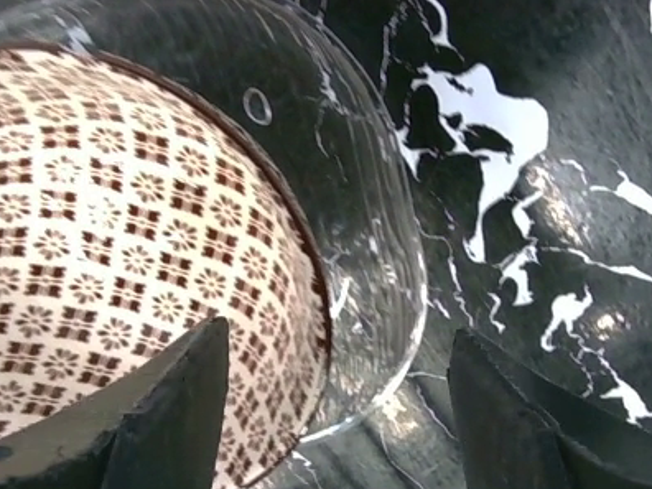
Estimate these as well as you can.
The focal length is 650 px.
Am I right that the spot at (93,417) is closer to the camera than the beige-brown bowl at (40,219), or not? yes
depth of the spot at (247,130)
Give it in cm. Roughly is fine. 19 centimeters
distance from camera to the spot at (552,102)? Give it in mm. 173 millimeters
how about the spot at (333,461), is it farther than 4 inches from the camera yes
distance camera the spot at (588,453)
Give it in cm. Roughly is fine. 7 centimeters
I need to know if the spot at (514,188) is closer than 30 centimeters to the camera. yes
